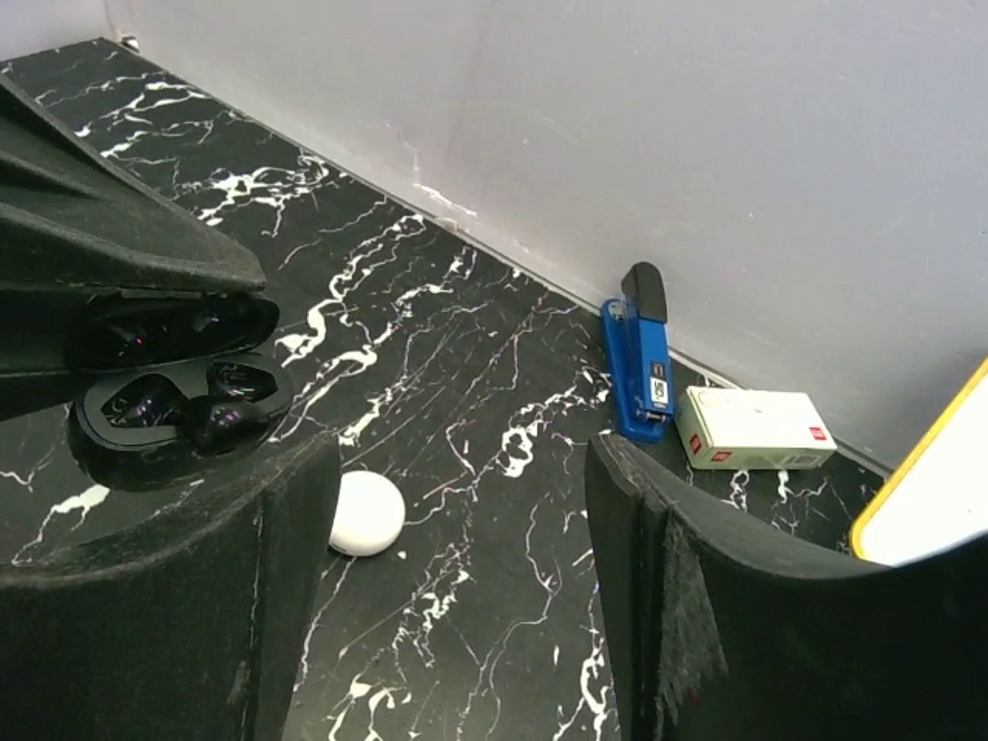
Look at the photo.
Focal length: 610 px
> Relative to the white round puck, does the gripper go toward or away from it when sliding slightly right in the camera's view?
away from
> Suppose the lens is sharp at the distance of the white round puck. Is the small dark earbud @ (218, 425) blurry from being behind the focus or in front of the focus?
in front of the focus
